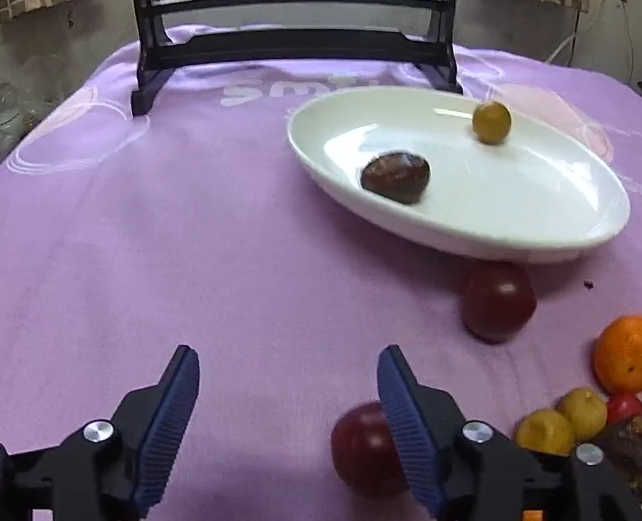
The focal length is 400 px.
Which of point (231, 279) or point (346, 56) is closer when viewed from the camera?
point (231, 279)

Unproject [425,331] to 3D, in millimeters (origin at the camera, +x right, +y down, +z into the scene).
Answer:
(55, 37, 201)

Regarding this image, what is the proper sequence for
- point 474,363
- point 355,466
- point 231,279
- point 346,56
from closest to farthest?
point 355,466 → point 474,363 → point 231,279 → point 346,56

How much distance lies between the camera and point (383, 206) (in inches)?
7.19

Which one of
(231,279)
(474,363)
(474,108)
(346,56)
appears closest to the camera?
(474,363)

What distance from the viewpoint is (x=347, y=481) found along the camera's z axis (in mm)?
134

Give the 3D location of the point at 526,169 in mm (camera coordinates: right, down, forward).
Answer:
(179, -77, 307)

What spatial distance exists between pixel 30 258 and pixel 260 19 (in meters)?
0.937

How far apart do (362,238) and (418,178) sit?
0.050 metres

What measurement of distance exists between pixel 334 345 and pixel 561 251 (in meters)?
0.123

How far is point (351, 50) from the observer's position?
412mm

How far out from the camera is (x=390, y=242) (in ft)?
0.806

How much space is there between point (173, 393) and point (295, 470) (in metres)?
0.084

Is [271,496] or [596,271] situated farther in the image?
[596,271]

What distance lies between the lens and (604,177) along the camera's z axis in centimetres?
25.4

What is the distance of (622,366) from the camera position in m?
0.157

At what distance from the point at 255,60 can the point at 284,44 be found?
0.058 m

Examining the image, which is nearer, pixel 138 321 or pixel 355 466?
pixel 355 466

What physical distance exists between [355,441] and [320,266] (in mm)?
116

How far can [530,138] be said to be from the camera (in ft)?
1.052

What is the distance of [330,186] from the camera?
0.677ft

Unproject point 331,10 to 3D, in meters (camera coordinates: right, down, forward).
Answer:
(0.039, -0.652, 0.898)

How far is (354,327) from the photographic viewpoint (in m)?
0.202
